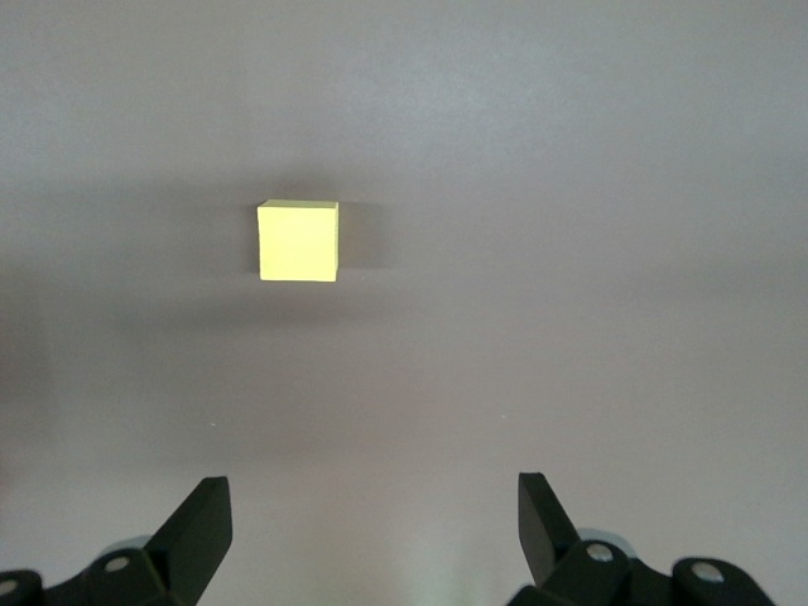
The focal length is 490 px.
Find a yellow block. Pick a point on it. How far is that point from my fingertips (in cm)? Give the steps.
Where the fingertips would meet: pixel (374, 482), depth ≈ 16.4 cm
Yellow block: pixel (298, 232), depth ≈ 39.2 cm
Forward = object depth - fingertip depth = 39.2 - 16.4 = 22.8 cm
Right of the fingertips ≈ -7.6 cm
Down from the fingertips ≈ -11.8 cm
Straight-line distance = sqrt(forward^2 + right^2 + down^2) = sqrt(22.8^2 + (-7.6)^2 + (-11.8)^2) = 26.8 cm
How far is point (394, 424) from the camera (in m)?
0.521
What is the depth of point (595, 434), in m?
0.545
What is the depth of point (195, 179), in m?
0.428
